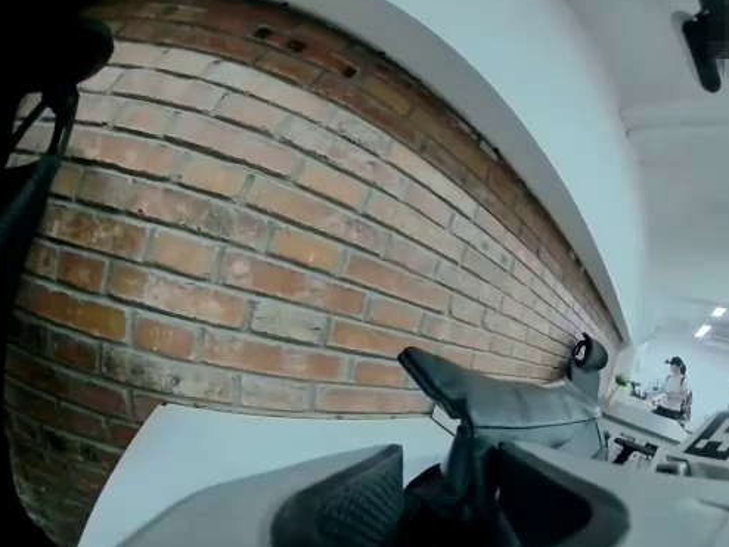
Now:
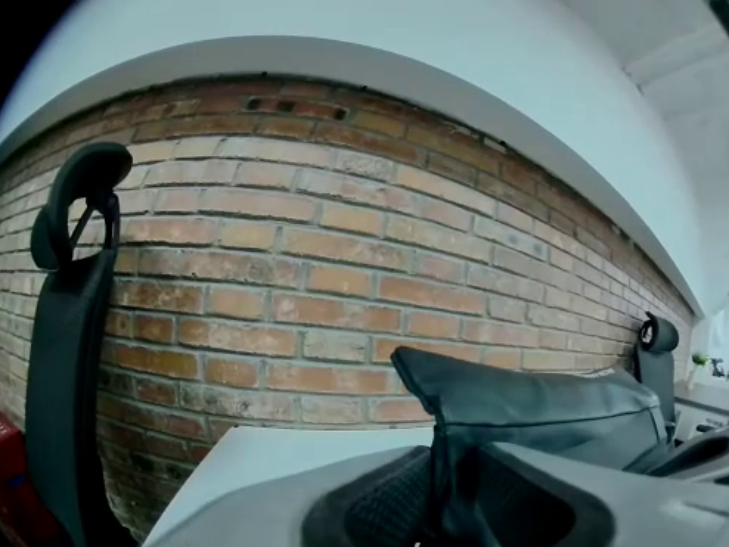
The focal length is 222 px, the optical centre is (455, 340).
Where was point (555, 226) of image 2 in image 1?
[523, 241]
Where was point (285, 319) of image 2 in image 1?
[236, 283]
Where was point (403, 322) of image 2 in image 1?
[366, 307]
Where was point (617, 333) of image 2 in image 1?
[555, 348]
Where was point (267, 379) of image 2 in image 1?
[205, 351]
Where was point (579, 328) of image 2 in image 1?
[525, 338]
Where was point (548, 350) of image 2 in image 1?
[496, 354]
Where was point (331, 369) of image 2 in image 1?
[280, 348]
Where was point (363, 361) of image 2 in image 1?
[317, 344]
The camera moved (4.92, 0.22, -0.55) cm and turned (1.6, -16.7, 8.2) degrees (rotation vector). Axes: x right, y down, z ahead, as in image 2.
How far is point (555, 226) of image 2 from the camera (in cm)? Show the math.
Match in image 1: (523, 241)
Lens distortion: too large to triangulate
Depth by eye ≈ 57.4 cm
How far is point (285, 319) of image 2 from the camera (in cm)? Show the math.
Match in image 1: (236, 283)
Lens distortion: too large to triangulate
Depth by eye ≈ 32.3 cm
